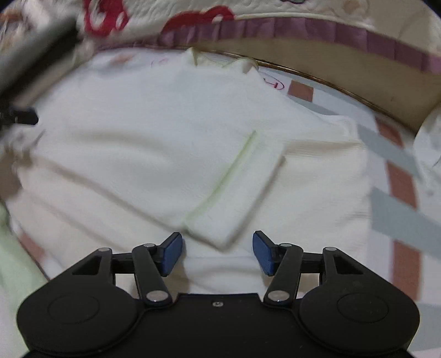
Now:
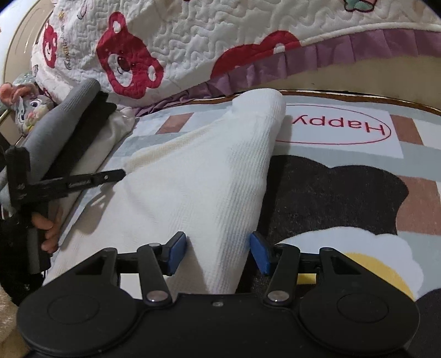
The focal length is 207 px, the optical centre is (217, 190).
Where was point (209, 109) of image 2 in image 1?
[151, 53]
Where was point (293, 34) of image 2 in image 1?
[231, 9]
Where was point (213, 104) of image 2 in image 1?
[156, 51]
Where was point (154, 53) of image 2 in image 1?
[127, 3]
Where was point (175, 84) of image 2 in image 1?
[133, 32]
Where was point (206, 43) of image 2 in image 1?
[167, 4]
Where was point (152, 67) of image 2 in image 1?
[122, 13]
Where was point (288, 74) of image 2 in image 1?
[219, 38]
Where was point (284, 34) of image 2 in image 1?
[225, 8]
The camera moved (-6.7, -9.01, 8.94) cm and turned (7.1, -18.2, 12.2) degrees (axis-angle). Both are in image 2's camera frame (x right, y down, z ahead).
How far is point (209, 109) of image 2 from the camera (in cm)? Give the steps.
Match in image 1: (151, 53)
Lens distortion: too large to triangulate
Depth ~ 38.9 cm
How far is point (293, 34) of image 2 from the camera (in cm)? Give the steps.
Match in image 1: (231, 9)
Lens distortion: too large to triangulate
Depth ~ 24.1 cm
